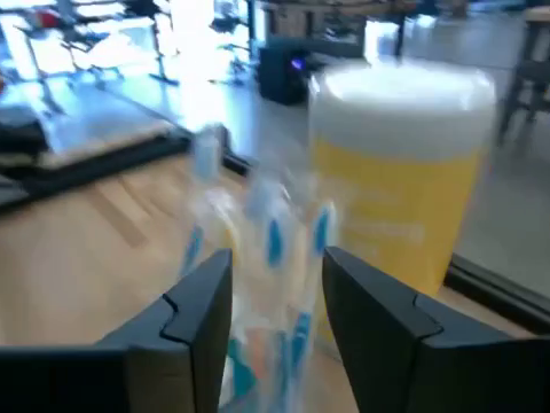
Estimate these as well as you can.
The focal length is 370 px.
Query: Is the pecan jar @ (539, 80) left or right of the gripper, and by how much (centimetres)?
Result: No pecan jar in this image.
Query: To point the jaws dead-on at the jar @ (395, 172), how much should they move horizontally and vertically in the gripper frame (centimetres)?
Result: 6.8 centimetres right, 0.1 centimetres up.
